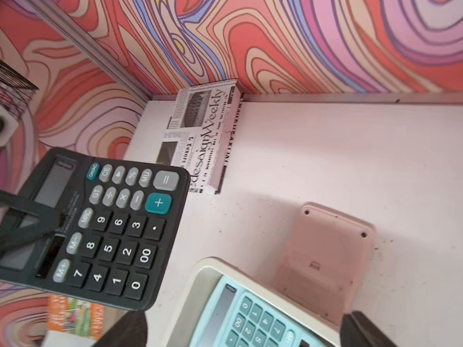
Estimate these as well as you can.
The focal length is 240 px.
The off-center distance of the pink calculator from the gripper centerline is 11.5 centimetres right.
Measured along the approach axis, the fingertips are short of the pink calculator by 23.0 centimetres.
